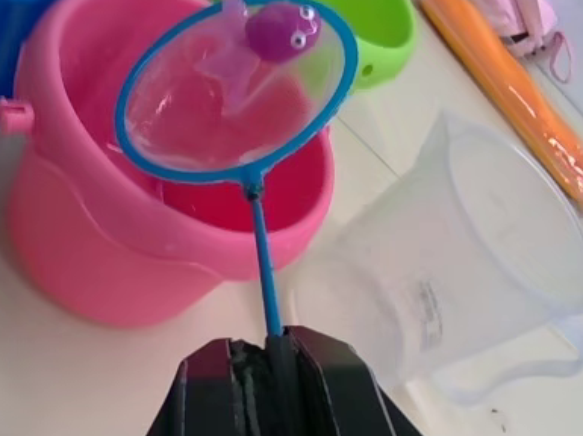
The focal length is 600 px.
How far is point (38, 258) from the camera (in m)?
0.229
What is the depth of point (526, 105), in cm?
59.1
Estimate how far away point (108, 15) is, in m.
0.208
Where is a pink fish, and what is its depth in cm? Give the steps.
Location: (277, 29)
Edge pixels: (240, 106), (274, 2)
Apparent size = √((274 − 240)² + (106 − 2)²) = 109 px
True size ≈ 3.3 cm
Depth = focal length × true size / apparent size = 600 × 3.3 / 109 = 18.2 cm
